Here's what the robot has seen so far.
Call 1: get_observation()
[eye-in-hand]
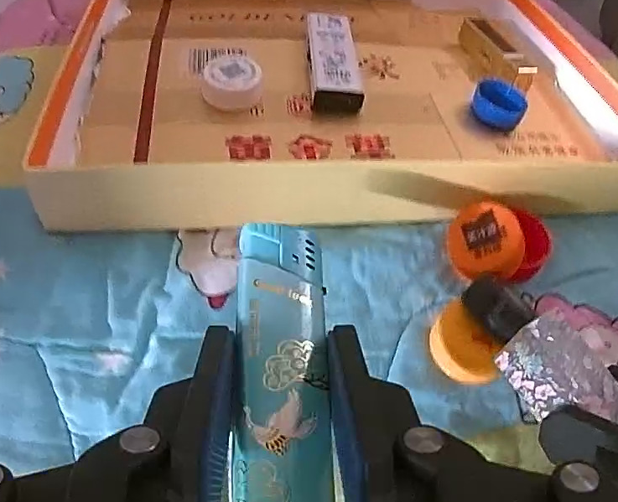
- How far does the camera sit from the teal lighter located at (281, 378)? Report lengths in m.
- 0.116 metres
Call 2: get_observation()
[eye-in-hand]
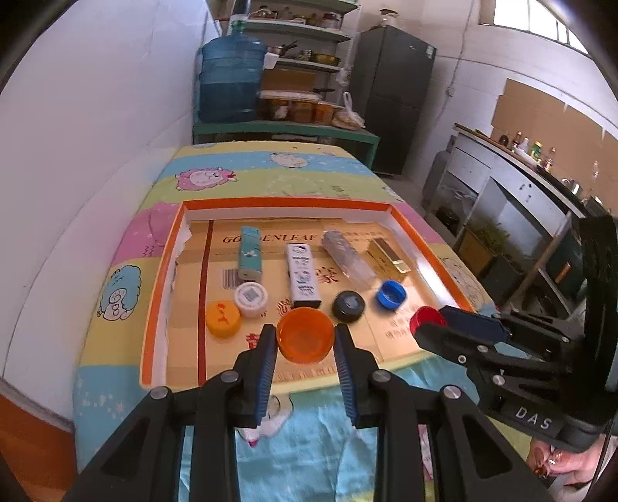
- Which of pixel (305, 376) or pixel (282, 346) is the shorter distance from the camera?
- Pixel (282, 346)
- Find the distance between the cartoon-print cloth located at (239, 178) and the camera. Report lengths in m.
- 0.405 metres
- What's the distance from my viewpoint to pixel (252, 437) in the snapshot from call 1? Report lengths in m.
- 0.109 metres
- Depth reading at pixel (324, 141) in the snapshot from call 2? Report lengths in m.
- 1.871 metres
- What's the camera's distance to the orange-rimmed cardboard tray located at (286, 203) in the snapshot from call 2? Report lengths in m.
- 0.301 metres
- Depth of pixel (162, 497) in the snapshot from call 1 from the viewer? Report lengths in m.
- 0.073 metres
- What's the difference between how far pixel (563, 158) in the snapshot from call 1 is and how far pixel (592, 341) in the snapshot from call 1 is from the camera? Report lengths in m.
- 0.072 metres
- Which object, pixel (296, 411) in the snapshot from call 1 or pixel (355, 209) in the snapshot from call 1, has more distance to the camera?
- Pixel (355, 209) in the snapshot from call 1
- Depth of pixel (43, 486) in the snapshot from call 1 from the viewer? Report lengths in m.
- 0.072 metres
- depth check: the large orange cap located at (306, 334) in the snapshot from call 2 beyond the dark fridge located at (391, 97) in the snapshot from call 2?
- No
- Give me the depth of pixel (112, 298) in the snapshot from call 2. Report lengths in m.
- 0.179 metres
